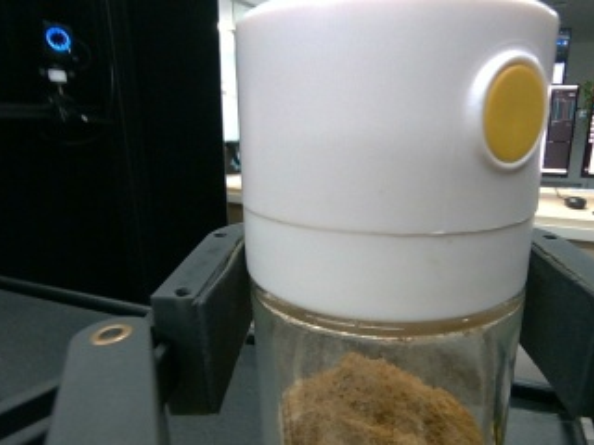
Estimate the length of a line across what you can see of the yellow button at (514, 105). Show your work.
True size ≈ 1.4 cm
Edges: (508, 162), (520, 63)
Size in the image = √((520 − 508)² + (162 − 63)²) = 100 px
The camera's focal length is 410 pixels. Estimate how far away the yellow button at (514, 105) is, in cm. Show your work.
Distance = focal length × true size / size in the image = 410 × 1.4 / 100 = 5.7 cm
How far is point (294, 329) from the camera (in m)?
0.069
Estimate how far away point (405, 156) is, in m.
0.056
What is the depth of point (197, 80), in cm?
137.4
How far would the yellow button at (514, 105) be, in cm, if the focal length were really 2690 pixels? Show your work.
Distance = focal length × true size / size in the image = 2690 × 1.4 / 100 = 37.7 cm
